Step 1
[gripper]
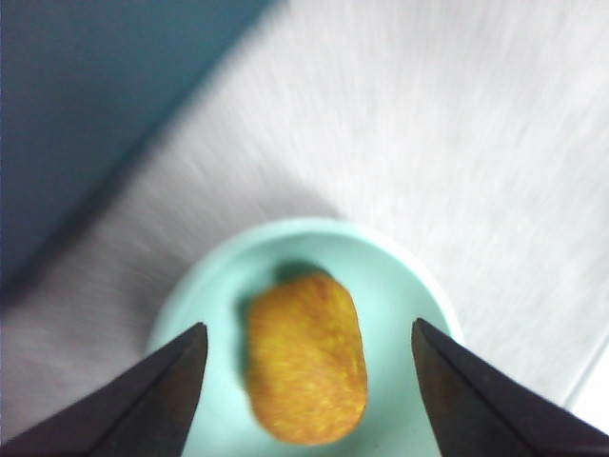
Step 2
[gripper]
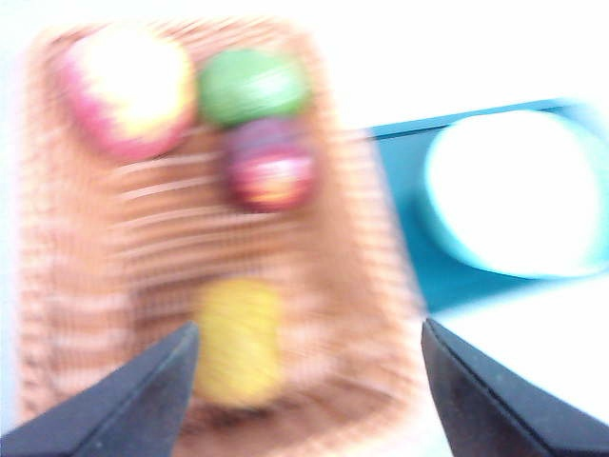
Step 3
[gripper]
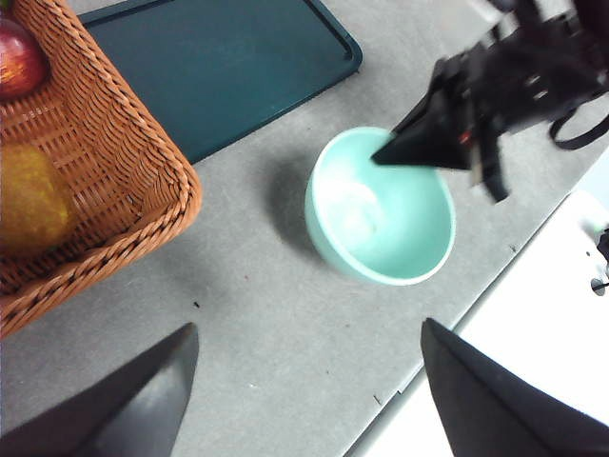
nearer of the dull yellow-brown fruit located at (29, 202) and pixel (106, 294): the dull yellow-brown fruit located at (29, 202)
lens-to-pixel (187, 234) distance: 33.9 cm
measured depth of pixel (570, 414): 7.5 cm
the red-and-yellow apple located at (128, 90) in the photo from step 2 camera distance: 24.9 cm
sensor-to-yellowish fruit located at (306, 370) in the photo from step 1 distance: 17.0 cm
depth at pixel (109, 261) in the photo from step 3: 25.4 cm
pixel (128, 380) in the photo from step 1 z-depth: 9.0 cm
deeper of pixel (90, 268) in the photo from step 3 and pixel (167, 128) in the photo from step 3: pixel (167, 128) in the photo from step 3
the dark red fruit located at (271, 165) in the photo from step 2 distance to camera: 25.7 cm
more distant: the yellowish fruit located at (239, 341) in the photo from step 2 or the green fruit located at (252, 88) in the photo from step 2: the green fruit
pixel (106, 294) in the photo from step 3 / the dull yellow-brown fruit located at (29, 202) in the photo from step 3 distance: 8.0 cm
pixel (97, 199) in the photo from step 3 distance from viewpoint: 31.9 cm
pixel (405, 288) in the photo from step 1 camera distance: 19.2 cm
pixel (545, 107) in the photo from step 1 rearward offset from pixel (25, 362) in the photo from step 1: 5.7 cm
